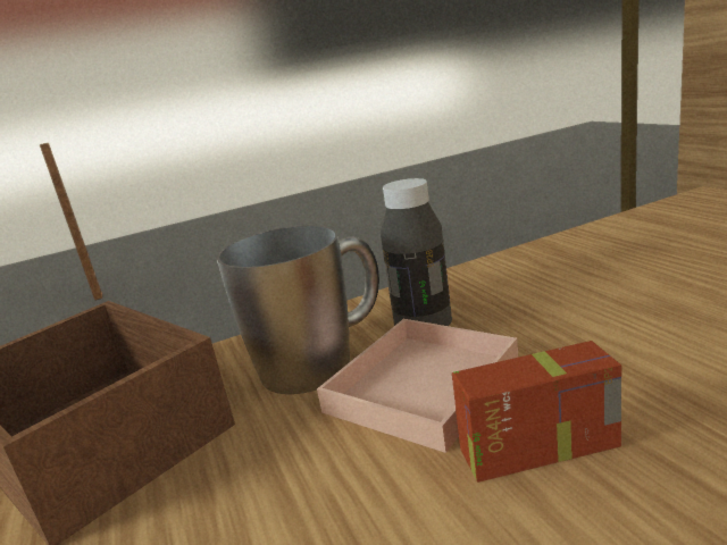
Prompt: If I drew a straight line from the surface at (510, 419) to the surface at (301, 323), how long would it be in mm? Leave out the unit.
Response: 135

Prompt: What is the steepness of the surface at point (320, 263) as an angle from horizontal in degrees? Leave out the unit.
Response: 89

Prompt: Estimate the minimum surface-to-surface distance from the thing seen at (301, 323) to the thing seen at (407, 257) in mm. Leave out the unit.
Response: 6

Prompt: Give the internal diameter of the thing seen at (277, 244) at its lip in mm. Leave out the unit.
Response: 72

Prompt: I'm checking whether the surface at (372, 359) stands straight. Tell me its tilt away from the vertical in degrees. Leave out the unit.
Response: 1

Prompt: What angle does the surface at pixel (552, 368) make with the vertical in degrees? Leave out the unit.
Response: 90

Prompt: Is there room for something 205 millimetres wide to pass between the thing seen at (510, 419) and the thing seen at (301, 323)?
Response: no

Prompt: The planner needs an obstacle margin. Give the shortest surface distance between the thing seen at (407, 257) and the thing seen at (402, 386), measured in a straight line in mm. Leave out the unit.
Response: 6

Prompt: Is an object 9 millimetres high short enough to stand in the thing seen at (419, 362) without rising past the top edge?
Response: yes

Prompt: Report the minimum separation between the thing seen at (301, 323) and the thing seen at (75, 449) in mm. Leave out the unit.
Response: 28

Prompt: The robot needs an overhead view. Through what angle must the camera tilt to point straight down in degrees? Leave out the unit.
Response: 69

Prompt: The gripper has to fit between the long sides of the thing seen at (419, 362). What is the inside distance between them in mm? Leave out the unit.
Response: 78

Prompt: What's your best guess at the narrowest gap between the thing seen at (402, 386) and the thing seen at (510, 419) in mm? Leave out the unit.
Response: 6

